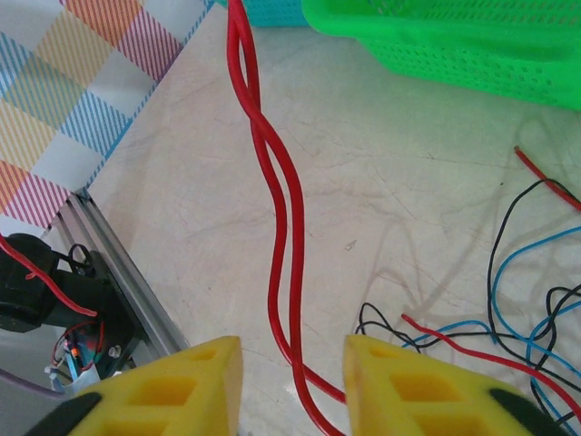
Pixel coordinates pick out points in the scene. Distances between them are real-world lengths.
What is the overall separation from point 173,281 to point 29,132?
421 mm

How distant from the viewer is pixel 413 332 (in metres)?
0.231

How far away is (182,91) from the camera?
0.565 metres

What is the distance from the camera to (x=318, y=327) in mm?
271

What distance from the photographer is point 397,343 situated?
0.770 feet

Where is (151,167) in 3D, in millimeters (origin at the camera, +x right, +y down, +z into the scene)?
(-199, -76, 524)

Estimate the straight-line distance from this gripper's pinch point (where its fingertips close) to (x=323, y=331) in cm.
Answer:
18.3

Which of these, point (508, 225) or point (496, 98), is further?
point (496, 98)

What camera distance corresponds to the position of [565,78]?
18.5cm

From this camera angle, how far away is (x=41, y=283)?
1.173ft

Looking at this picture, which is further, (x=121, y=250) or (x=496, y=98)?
(x=121, y=250)

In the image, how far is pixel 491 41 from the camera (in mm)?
170

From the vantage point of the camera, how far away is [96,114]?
642 millimetres

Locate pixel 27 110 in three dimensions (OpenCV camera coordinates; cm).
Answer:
(-42.1, -17.7, 57.5)

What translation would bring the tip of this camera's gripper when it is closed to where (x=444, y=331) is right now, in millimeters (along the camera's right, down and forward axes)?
(97, 35, 128)

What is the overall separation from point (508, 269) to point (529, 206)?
0.043 meters

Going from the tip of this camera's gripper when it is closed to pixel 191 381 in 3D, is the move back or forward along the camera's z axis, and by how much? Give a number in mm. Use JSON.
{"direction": "back", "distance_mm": 22}

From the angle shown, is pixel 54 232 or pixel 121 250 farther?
pixel 54 232

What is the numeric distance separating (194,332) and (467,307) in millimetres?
242

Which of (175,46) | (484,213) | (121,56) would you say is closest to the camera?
(484,213)

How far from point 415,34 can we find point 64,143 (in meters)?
0.634

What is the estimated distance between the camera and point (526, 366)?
190 mm

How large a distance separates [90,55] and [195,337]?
1.737 feet

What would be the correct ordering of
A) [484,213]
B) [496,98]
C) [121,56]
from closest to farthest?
[484,213] → [496,98] → [121,56]

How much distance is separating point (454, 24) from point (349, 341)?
17.9 cm

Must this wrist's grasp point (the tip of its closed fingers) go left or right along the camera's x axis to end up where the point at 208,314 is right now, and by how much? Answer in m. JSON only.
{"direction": "left", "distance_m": 0.076}

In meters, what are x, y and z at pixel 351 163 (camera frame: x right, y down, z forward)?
(0.058, -0.050, 0.315)
